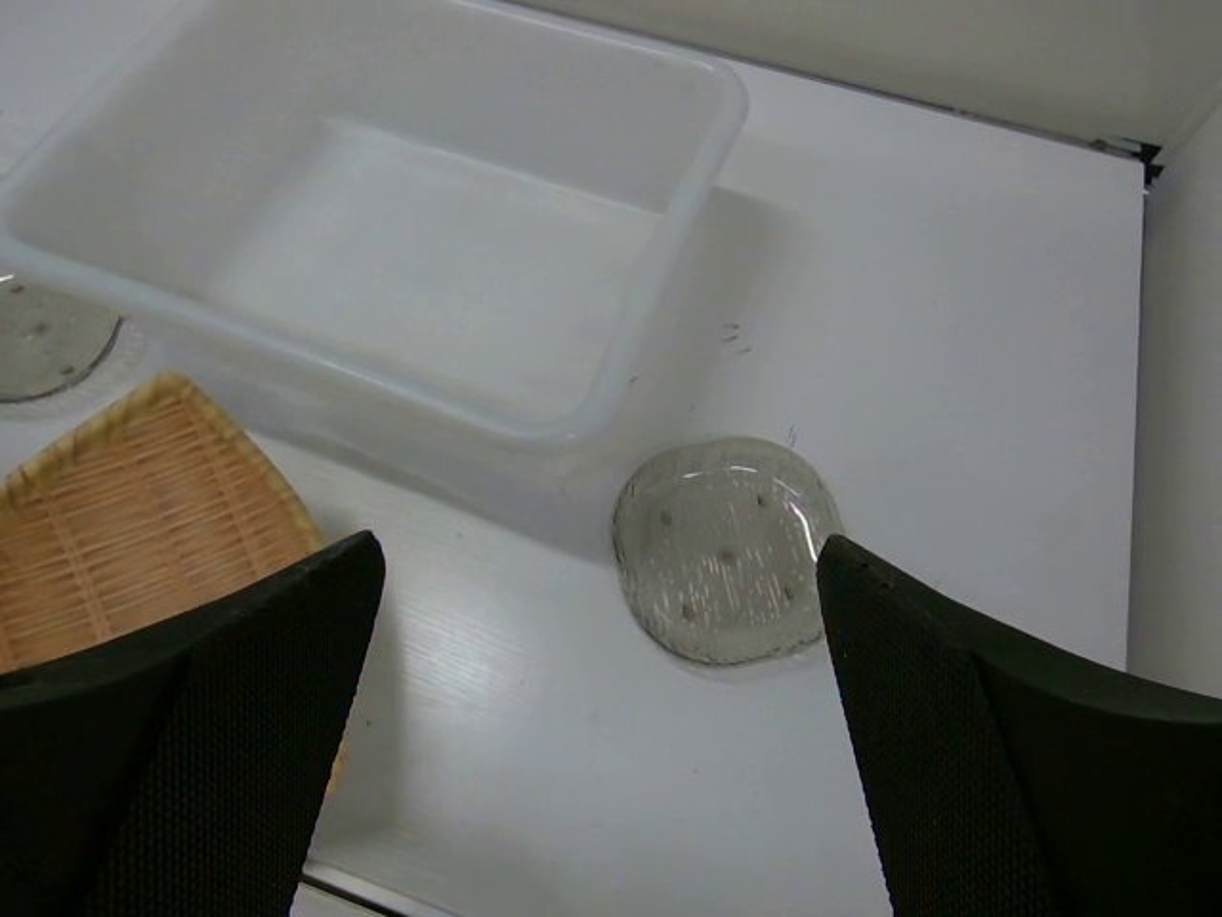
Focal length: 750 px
Question: Measured horizontally, which side edge of the photo is a longer distance from the plastic bin at pixel (426, 205): right or left?
Answer: right

Question: Want the plastic bin at pixel (426, 205) closer to the image centre? Push it from which side, right or left?
Answer: left

